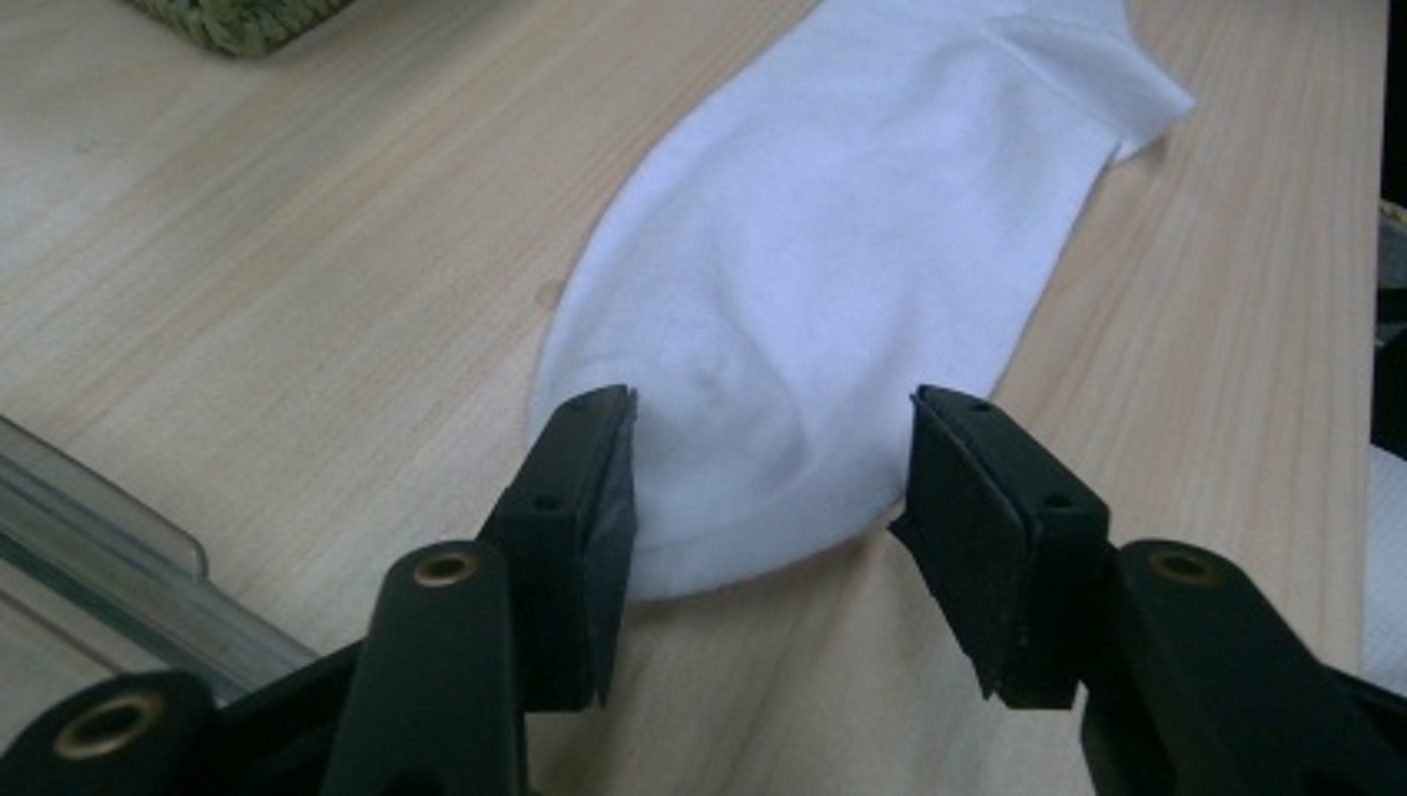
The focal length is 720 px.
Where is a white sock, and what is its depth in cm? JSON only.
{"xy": [814, 273], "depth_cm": 12.2}
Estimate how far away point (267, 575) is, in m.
0.097
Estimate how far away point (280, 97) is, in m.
0.137
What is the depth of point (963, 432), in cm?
8.3
